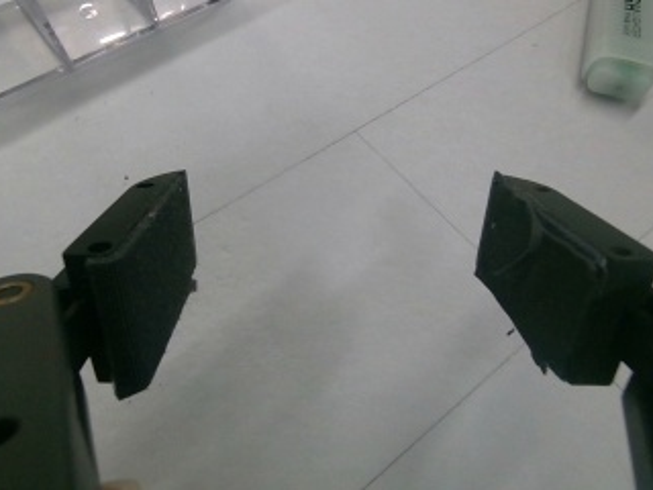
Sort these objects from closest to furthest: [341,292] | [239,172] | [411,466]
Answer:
[411,466], [341,292], [239,172]

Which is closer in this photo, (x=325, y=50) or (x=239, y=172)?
(x=239, y=172)

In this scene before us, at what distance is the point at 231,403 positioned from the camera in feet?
0.394

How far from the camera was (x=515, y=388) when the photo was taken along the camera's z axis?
0.413 ft

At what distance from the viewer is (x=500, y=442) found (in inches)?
4.68

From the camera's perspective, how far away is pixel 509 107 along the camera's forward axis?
17.8 centimetres

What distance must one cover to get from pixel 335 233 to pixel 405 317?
3.5 cm

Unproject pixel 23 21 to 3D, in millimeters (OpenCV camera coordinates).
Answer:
(-135, -100, 190)

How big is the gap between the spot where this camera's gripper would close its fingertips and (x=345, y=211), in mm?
45

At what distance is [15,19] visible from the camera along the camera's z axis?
0.191m

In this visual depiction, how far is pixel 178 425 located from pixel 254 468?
2.3 centimetres

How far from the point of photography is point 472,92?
0.594 ft

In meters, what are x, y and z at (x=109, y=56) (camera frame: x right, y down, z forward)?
(-0.092, -0.080, 0.184)

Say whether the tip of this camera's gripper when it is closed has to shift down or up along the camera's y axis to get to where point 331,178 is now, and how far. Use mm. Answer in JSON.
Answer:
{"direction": "up", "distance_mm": 19}

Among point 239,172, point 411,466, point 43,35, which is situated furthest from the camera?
point 43,35

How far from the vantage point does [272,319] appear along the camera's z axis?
132 mm

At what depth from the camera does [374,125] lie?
171 millimetres

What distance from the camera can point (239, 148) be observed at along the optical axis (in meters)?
0.163

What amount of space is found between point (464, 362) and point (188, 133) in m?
0.125

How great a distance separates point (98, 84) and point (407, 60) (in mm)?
128

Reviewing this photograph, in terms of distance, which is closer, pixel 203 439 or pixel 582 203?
pixel 203 439

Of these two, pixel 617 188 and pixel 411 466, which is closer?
pixel 411 466

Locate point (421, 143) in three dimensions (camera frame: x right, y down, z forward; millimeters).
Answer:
(35, -38, 167)

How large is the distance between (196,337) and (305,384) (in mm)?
34

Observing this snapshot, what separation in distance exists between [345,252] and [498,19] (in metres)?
0.141

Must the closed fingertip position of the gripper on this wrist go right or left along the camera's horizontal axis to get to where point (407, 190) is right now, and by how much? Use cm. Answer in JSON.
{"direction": "right", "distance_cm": 2.8}

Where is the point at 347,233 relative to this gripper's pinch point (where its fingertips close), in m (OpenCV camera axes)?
(0.007, 0.001, 0.040)
